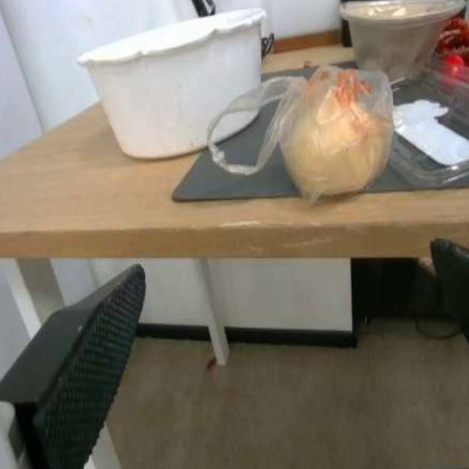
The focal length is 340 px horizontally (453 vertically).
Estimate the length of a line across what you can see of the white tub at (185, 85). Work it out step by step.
True span ≈ 18.5 cm
Opposite edges: (105, 111), (261, 62)
Span in the image = √((261 − 105)² + (111 − 62)²) = 164 px
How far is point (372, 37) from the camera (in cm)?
39.8
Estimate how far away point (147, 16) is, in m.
0.89
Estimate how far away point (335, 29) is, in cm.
76.0
